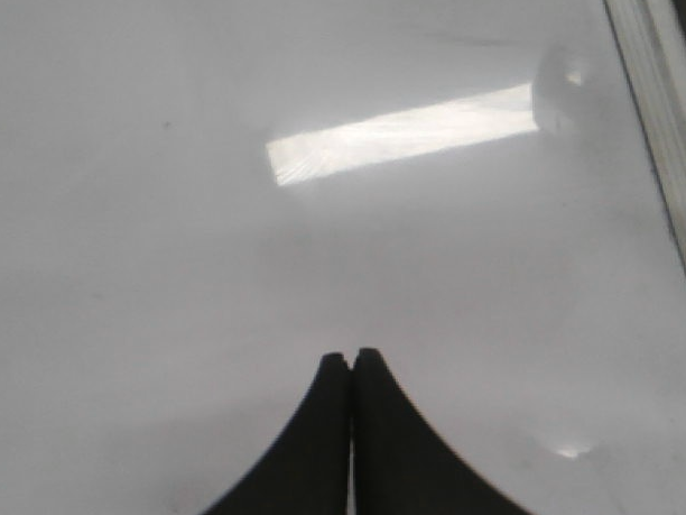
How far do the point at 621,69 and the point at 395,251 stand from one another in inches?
3.94

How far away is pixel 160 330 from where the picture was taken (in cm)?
19.4

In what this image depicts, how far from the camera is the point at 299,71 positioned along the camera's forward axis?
206mm

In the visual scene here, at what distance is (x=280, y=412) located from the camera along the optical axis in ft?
0.599

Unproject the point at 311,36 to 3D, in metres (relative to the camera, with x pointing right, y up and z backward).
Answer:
(-0.012, 0.084, -0.208)

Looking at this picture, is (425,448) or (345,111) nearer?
(425,448)

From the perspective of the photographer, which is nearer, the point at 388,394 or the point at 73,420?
the point at 388,394

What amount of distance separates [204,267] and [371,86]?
0.089 m

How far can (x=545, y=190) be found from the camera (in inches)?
7.22

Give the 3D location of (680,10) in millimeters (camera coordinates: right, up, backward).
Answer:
(117, 85, -187)

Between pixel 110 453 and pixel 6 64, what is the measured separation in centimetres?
16.0

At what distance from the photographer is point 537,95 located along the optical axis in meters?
0.190

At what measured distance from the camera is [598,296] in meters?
0.174

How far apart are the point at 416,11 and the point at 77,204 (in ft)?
0.478

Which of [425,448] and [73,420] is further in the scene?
[73,420]

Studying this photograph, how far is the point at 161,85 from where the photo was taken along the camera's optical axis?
0.213m

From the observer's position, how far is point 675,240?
173 mm

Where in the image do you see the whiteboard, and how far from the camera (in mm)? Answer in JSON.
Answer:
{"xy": [158, 267], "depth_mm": 199}
